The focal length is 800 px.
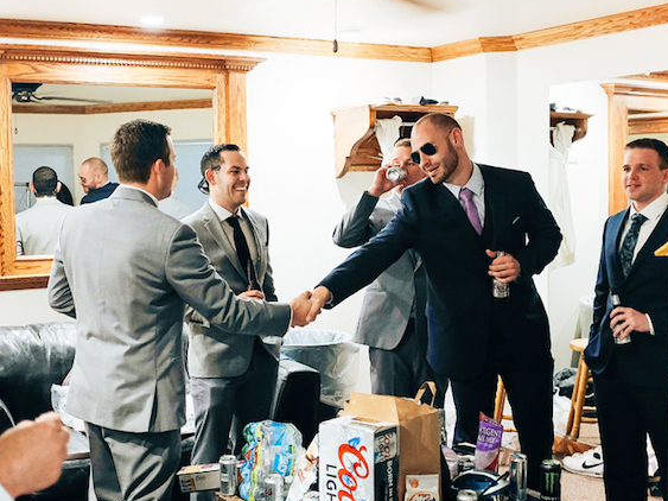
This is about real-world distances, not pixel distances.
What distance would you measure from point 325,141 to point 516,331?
2.61m

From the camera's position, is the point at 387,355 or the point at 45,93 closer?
the point at 387,355

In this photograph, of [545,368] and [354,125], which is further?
[354,125]

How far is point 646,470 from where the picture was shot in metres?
2.86

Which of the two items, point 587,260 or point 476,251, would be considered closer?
point 476,251

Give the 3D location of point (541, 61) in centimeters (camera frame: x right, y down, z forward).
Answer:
(125, -114, 497)

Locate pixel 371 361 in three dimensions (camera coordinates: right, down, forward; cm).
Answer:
(17, 49, 354)

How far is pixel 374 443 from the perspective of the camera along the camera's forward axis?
6.00 ft

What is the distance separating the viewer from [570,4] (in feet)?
13.8

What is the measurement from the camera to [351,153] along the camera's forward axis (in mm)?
4985

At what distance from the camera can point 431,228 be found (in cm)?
276

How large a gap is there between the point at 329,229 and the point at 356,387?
3.36 feet

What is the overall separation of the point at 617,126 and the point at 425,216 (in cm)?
237

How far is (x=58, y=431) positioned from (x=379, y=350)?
249 cm

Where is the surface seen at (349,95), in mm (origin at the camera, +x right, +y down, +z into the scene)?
(95, -983, 5152)

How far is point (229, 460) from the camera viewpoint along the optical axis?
2.36 meters

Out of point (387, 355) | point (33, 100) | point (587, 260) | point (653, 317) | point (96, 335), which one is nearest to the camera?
point (96, 335)

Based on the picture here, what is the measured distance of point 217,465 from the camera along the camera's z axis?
2.42 meters

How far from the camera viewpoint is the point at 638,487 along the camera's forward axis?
9.41 ft

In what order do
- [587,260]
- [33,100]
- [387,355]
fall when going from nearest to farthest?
[387,355]
[33,100]
[587,260]

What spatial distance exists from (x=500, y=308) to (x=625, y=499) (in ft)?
2.75

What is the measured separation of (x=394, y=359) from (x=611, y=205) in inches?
80.1

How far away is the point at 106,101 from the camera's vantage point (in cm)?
439
